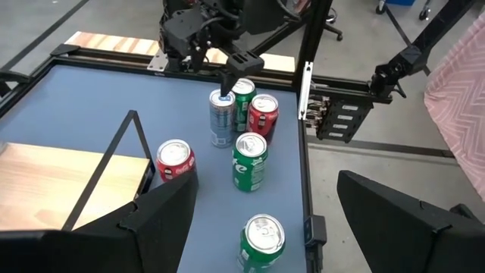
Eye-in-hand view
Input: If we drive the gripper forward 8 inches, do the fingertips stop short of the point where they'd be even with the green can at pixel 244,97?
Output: yes
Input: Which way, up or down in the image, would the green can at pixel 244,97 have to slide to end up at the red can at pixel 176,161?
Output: down
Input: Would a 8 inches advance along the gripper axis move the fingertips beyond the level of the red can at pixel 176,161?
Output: no
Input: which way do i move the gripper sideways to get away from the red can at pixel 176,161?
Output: right
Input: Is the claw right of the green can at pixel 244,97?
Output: yes
